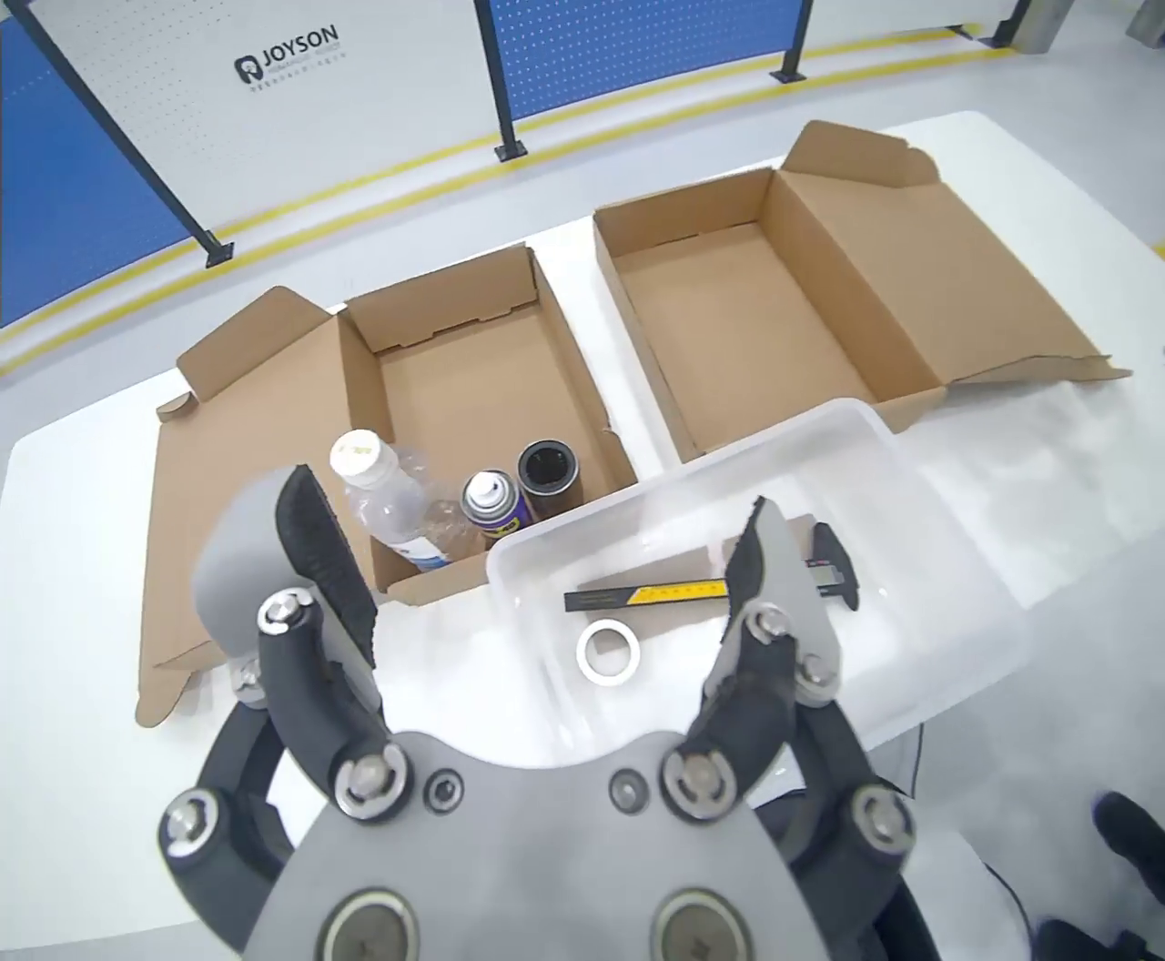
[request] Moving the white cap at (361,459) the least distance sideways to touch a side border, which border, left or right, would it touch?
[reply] Left
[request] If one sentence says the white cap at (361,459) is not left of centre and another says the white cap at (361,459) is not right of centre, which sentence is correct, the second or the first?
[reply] The second
